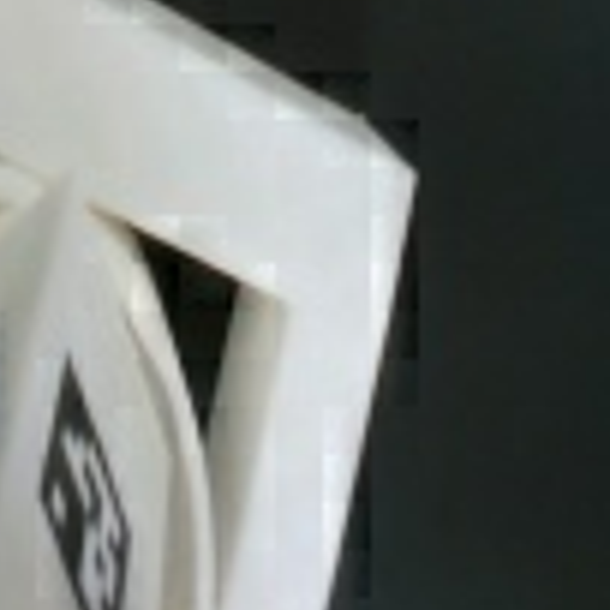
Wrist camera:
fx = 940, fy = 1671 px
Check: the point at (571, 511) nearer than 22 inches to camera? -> Yes.
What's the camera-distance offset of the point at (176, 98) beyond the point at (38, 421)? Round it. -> 2 inches.
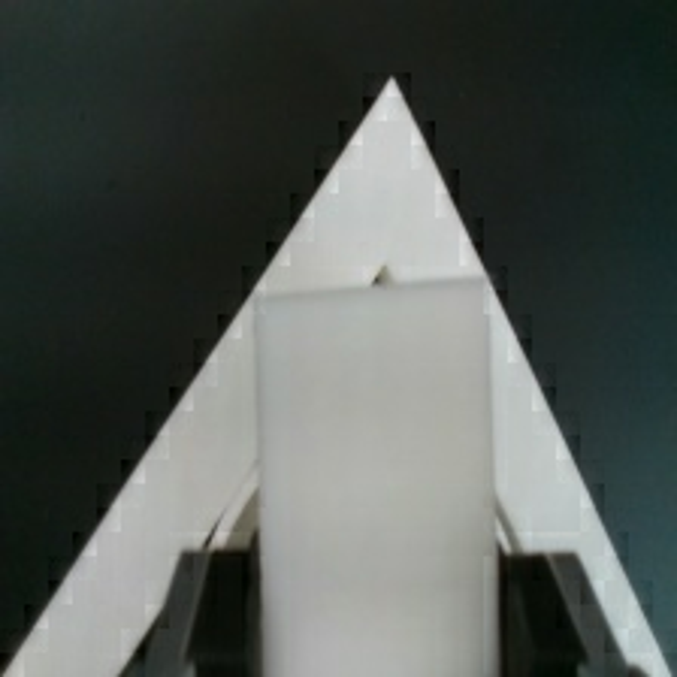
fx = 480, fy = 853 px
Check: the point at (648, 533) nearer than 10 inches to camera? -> Yes.
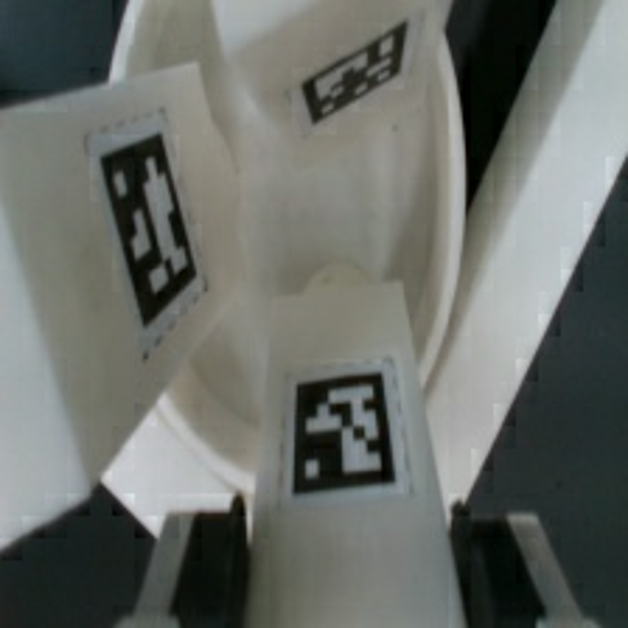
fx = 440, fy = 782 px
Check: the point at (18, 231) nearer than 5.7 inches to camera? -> Yes.
